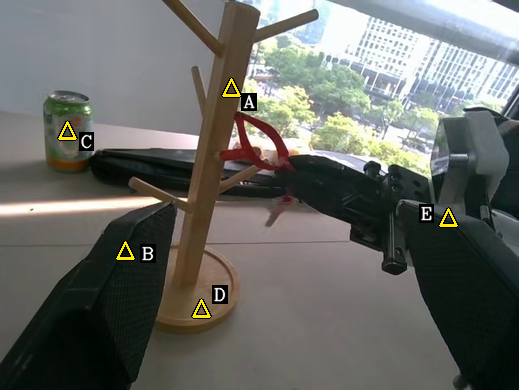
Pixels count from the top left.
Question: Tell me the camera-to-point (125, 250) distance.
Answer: 6.7 cm

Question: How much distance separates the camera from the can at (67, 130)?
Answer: 44.3 cm

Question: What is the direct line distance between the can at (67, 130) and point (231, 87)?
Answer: 33.1 cm

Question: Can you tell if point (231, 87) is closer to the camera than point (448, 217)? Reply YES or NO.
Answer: NO

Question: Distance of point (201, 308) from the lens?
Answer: 29.5 cm

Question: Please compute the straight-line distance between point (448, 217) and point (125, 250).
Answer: 7.4 cm

